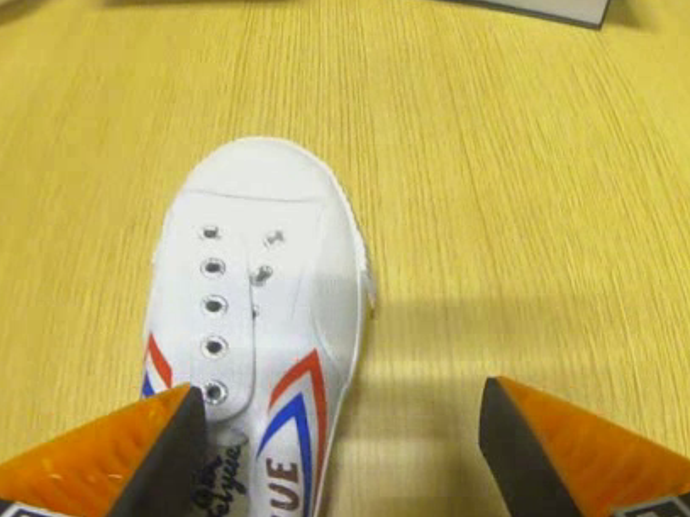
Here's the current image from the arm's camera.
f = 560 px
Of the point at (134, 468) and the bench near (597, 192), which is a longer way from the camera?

bench near (597, 192)

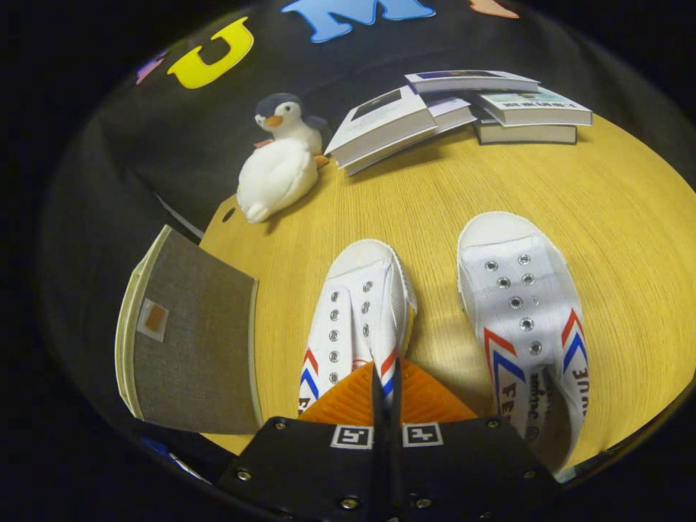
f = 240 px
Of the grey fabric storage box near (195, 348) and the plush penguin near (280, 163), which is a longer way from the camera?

plush penguin

